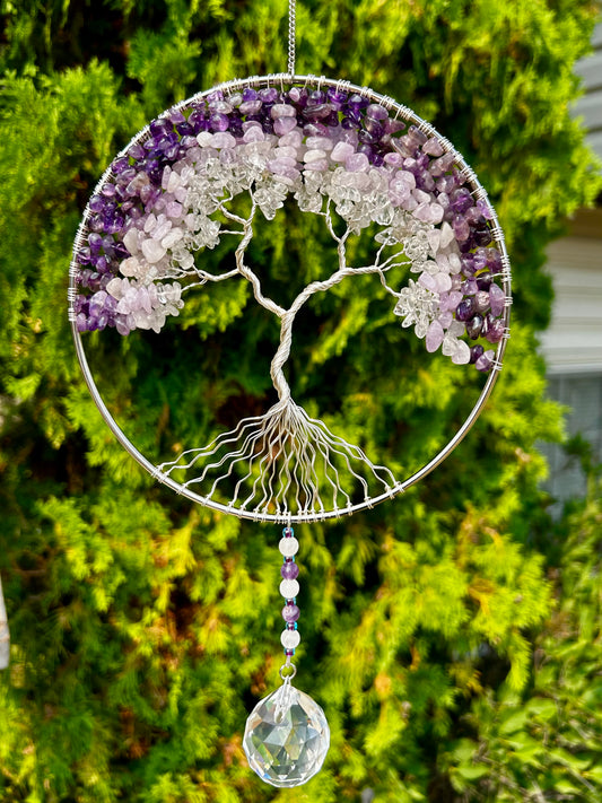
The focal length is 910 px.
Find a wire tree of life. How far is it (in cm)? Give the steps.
Pixel: (351, 200)
Endpoints: (260, 81), (334, 512)
Apparent span = sqrt((334 - 260)^2 + (512 - 81)^2) = 437 px
Real span ≈ 15.0 cm
Distance from the camera = focal length * real span / apparent span = 910 * 15.0 / 437 = 31.2 cm
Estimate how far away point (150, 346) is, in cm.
39.7
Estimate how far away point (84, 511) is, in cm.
40.3
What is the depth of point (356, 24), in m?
0.374
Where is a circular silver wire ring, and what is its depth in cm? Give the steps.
Pixel: (390, 490)
Endpoints: (220, 511), (386, 97)
Apparent span = sqrt((386 - 220)^2 + (511 - 97)^2) = 446 px
Real span ≈ 15.4 cm
Distance from the camera = focal length * real span / apparent span = 910 * 15.4 / 446 = 31.4 cm
